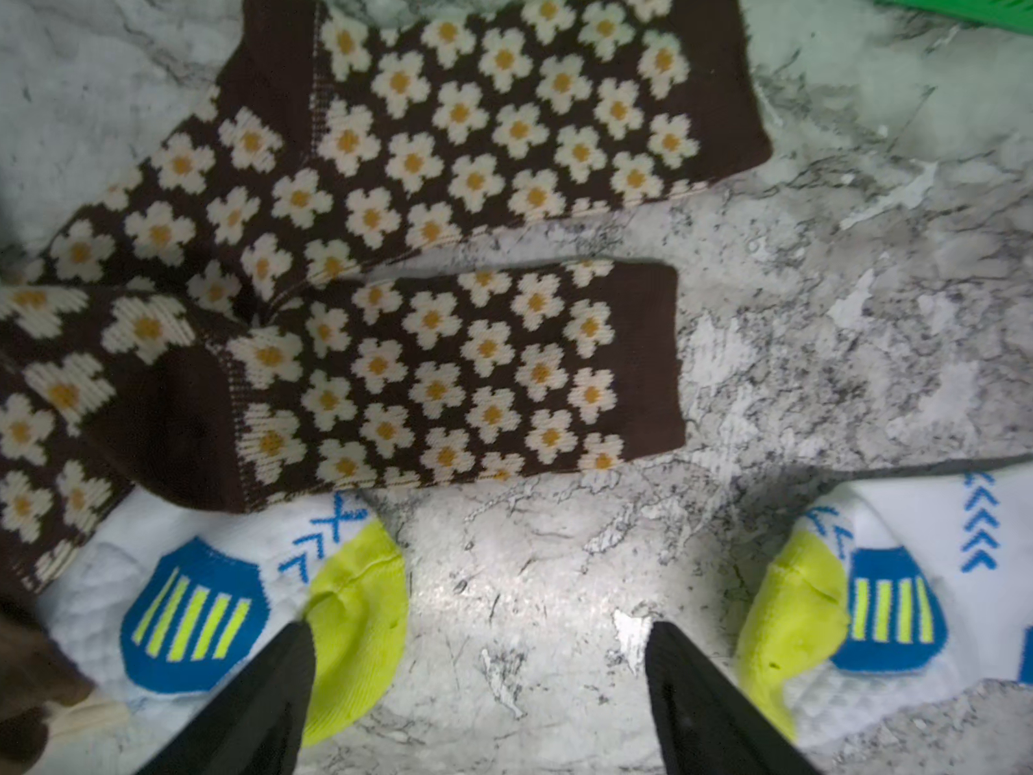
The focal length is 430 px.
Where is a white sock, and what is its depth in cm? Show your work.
Pixel: (987, 531)
Endpoints: (917, 478), (952, 695)
Span in the image = sqrt((952 - 917)^2 + (695 - 478)^2) = 220 px
Physical span: about 8.7 cm
Depth = focal length * physical span / span in the image = 430 * 8.7 / 220 = 17.0 cm
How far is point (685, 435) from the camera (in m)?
0.17
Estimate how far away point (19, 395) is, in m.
0.13
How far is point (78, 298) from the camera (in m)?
0.12
